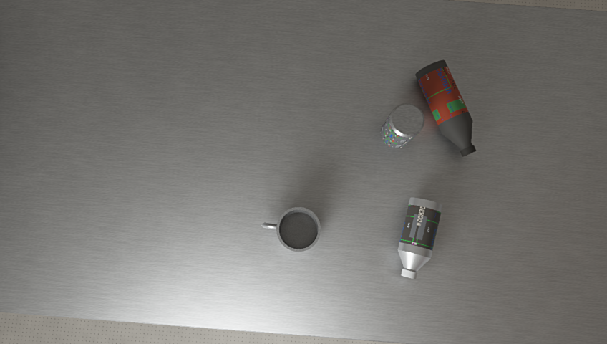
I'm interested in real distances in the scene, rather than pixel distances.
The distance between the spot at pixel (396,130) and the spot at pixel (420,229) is 20 cm.
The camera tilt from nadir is 8 degrees.
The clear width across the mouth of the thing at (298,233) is 7 cm.
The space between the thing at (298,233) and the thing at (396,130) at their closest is 21 cm.
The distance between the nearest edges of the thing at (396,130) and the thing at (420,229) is 11 cm.
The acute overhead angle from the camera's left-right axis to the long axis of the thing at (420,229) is 75 degrees.
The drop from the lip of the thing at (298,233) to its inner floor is 8 cm.
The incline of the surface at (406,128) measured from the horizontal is 0 degrees.
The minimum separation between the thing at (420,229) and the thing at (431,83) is 11 cm.
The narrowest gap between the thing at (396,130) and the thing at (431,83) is 5 cm.
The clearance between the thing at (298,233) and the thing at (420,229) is 16 cm.
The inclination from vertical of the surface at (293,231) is 90 degrees.
